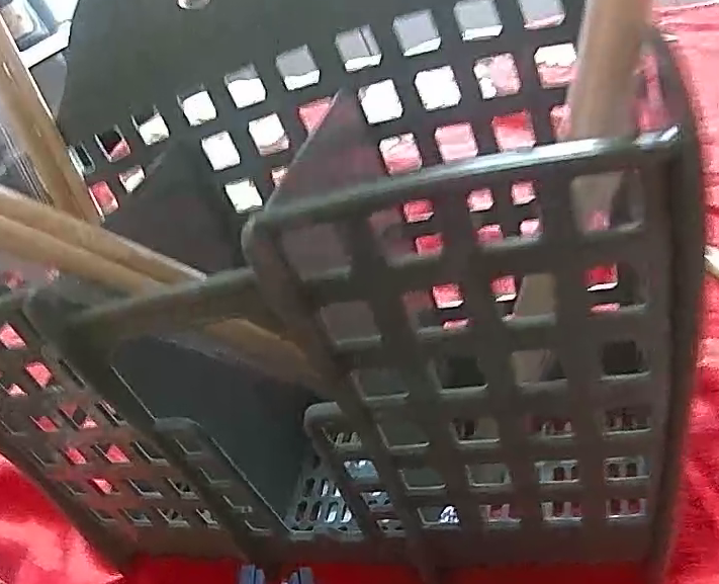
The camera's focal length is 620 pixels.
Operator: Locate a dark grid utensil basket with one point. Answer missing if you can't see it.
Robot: (483, 336)
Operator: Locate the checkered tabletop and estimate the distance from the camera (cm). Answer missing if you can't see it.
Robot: missing
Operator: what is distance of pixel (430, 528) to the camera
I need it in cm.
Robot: 13.9 centimeters.
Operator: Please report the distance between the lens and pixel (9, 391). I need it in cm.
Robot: 13.9 centimeters.
